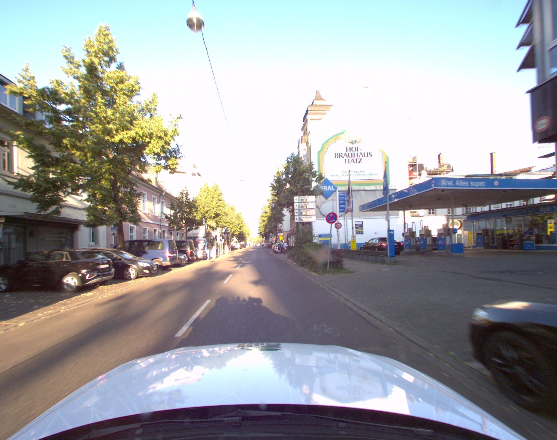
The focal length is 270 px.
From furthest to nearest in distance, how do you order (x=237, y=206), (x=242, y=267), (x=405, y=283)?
(x=237, y=206)
(x=242, y=267)
(x=405, y=283)

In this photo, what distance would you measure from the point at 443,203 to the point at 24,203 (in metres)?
29.0

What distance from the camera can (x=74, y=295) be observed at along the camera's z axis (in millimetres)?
7890

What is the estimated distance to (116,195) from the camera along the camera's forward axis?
554 inches

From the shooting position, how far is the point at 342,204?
25.7 meters

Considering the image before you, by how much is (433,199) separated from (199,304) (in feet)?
66.3

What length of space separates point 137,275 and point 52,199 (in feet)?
16.4

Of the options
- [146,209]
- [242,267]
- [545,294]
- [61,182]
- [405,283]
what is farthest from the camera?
[146,209]

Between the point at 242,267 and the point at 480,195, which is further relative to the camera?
the point at 480,195

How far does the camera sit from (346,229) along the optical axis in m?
36.2

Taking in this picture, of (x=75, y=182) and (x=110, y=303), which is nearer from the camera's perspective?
(x=110, y=303)

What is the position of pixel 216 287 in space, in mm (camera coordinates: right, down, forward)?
(-2148, 2309, 8898)

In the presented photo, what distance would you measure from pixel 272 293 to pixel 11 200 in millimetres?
14350

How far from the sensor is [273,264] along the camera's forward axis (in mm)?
19177

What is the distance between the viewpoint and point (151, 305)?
6460 millimetres

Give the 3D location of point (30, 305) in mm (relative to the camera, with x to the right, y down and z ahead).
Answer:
(-6779, 2284, 6579)

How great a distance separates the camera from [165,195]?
114 feet

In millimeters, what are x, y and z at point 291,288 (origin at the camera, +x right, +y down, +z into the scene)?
(405, 2230, 8650)

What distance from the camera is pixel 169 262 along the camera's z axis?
15.8 meters

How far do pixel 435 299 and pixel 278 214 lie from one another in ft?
137

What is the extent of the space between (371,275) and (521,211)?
18.1 m

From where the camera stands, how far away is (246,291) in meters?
8.21

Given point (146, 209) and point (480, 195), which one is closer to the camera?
point (480, 195)
